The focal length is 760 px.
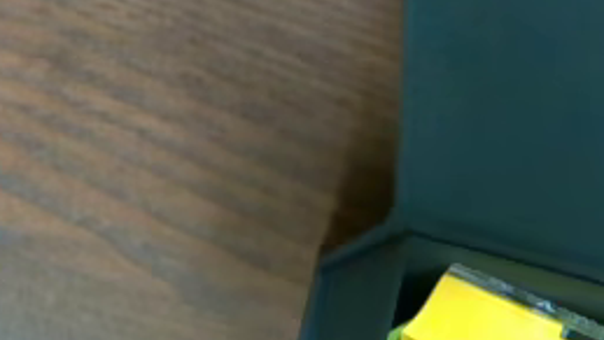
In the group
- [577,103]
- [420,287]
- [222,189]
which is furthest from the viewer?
[222,189]

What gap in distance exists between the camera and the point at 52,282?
0.252 metres

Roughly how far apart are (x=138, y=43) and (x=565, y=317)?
0.168 meters

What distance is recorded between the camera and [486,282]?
21.8 cm

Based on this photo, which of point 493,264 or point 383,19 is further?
point 383,19

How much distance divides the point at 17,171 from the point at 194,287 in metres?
0.075

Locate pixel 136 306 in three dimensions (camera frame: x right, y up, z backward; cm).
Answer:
(-5.8, -4.7, -25.6)

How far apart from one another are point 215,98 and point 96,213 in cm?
6.0

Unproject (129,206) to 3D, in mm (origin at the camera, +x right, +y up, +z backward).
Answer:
(-61, -13, -264)

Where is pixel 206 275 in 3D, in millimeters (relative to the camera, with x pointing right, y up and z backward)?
(-34, -37, -264)

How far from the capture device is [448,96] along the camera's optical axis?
23.4cm

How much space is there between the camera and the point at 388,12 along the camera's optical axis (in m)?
0.300

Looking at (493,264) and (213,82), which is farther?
(213,82)

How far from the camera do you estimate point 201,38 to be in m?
0.283

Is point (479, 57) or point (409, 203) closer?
point (409, 203)

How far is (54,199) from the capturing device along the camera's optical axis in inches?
10.18

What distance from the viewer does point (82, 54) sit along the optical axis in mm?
272

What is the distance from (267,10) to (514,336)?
0.475ft

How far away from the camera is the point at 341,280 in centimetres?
24.3

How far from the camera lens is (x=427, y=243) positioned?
0.204 metres

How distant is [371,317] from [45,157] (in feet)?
0.435

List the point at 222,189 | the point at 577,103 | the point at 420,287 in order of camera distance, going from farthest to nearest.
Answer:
the point at 222,189, the point at 577,103, the point at 420,287
